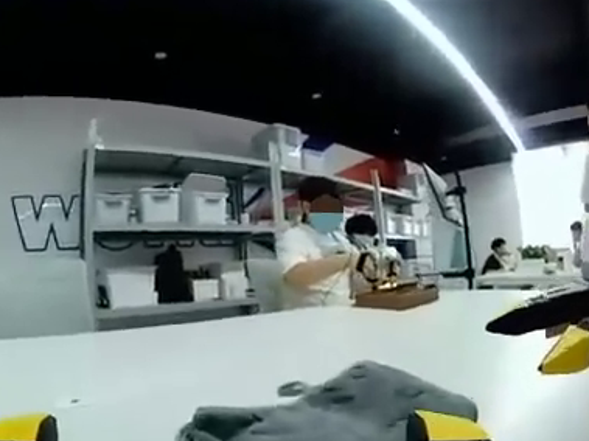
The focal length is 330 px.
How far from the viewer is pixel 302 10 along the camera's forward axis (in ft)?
7.465

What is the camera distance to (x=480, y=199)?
509.3 cm

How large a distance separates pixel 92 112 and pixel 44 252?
4.344 ft

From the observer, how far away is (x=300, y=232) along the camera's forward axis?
1.631 metres

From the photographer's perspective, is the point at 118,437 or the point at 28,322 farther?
the point at 28,322

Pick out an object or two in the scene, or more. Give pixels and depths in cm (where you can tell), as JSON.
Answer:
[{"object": "white counter", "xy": [115, 384], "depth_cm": 41.2}, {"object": "person standing", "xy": [316, 252]}]

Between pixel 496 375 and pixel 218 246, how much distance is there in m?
2.915

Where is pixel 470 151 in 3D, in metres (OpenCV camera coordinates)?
(3.055, -1.276, 5.047)

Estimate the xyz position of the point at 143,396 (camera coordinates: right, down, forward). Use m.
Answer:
(-0.203, 0.241, 0.373)

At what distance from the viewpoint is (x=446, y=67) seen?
3.121m

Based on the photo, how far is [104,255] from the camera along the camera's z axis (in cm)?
234.1

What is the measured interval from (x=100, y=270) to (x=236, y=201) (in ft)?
5.106

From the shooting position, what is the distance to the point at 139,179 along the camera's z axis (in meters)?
2.583

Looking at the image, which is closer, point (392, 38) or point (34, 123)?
point (34, 123)

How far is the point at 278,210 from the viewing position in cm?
278.8

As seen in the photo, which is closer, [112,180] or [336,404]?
[336,404]

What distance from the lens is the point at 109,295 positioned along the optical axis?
1.962 m

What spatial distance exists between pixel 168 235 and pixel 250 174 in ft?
3.295
